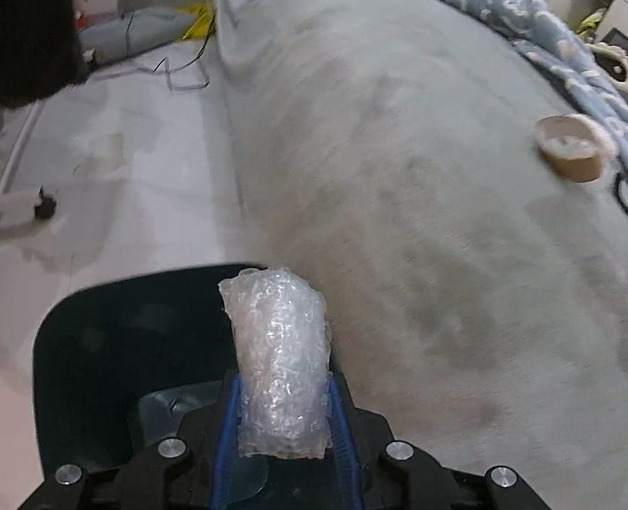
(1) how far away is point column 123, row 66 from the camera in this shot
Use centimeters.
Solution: 90.5 cm
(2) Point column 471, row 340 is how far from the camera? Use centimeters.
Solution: 16.0 cm
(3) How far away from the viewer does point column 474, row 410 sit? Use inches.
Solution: 5.8 in
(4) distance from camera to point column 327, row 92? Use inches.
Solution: 11.9 in
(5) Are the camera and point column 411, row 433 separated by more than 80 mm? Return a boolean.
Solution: True
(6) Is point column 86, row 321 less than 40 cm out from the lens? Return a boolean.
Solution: True
